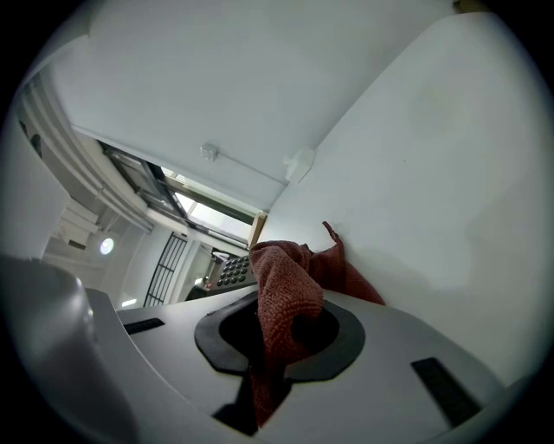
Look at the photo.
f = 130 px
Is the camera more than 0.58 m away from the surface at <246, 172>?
Yes.
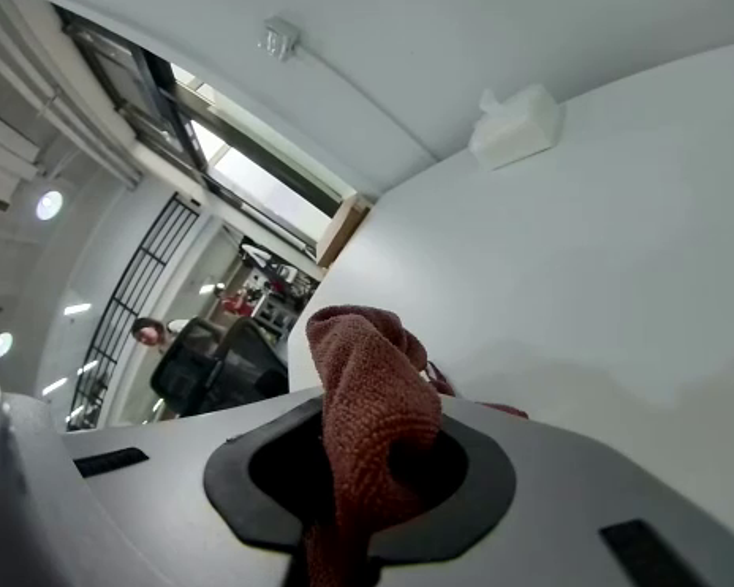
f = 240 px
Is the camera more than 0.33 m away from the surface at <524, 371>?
No.
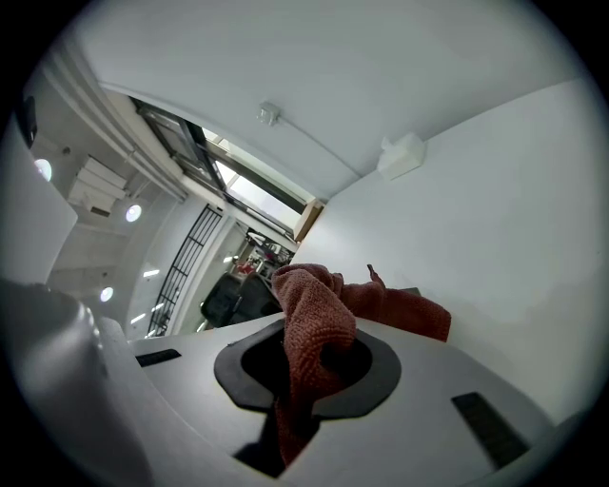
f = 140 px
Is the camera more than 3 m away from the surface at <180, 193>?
Yes.
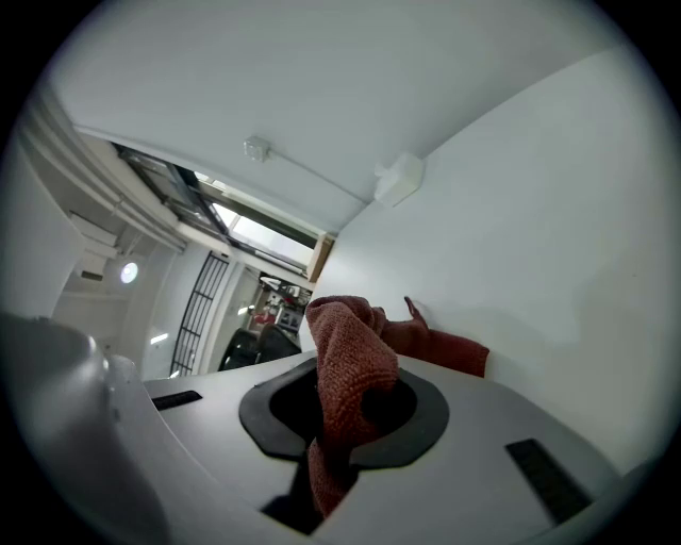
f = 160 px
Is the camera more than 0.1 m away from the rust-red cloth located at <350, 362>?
No.
